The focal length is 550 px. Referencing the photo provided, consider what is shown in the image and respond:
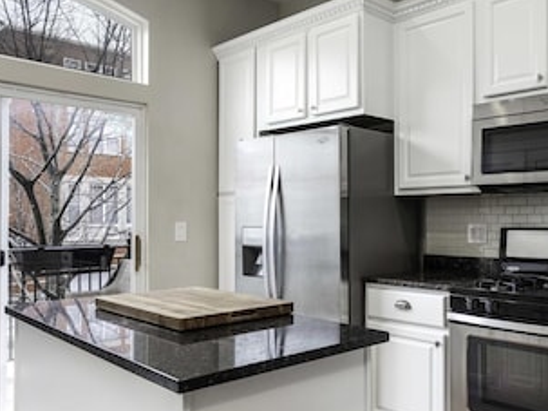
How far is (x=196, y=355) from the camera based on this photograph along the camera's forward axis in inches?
52.9

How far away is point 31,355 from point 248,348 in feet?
3.26

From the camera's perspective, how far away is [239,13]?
434 centimetres

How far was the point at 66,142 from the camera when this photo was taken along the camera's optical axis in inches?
139

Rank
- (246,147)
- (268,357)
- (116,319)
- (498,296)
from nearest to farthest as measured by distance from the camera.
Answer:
1. (268,357)
2. (116,319)
3. (498,296)
4. (246,147)

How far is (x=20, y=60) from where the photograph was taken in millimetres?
3279

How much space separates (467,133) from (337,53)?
913mm

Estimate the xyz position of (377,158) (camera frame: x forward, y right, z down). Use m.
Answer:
(3.21, 0.61, -0.27)

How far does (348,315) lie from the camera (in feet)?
9.87

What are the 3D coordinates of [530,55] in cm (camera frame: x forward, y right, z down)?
(268, 127, -74)

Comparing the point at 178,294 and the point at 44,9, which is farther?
the point at 44,9

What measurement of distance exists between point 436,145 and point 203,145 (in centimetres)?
176

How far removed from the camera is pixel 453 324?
264cm

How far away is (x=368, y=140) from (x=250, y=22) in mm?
1798

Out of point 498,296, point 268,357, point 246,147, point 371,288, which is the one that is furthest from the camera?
point 246,147

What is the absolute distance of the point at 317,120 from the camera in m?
3.44

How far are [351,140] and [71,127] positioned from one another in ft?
5.78

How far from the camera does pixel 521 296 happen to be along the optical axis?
7.80ft

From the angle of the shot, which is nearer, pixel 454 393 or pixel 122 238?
pixel 454 393

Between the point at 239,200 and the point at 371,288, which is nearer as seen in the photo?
the point at 371,288

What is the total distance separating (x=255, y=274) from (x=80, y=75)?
5.44 feet

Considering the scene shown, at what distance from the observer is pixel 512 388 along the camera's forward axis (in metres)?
2.43

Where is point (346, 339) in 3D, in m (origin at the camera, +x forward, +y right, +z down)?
(1.48, 0.20, 0.36)
